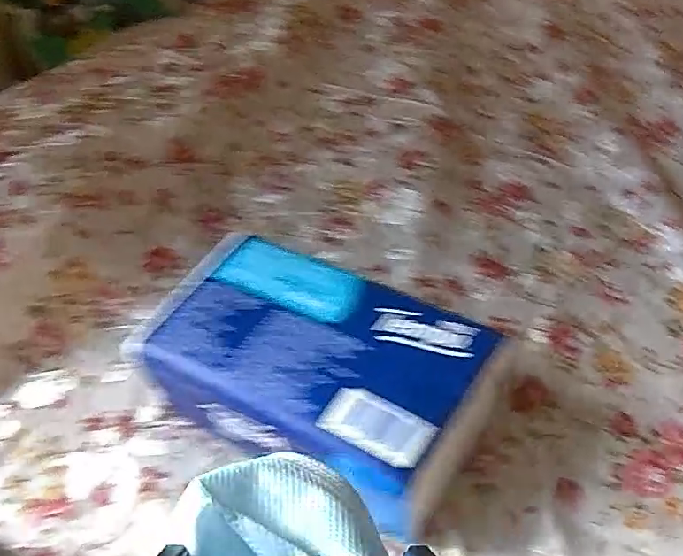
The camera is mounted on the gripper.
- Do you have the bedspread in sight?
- yes
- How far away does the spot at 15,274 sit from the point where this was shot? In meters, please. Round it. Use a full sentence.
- As far as I can tell, the spot at 15,274 is 0.37 m from the camera.
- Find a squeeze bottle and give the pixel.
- I can't see the squeeze bottle here.
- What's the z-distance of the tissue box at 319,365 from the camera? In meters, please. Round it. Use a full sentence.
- As far as I can tell, the tissue box at 319,365 is 0.28 m from the camera.
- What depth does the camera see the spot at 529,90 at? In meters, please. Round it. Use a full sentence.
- The spot at 529,90 has a depth from the camera of 0.58 m.
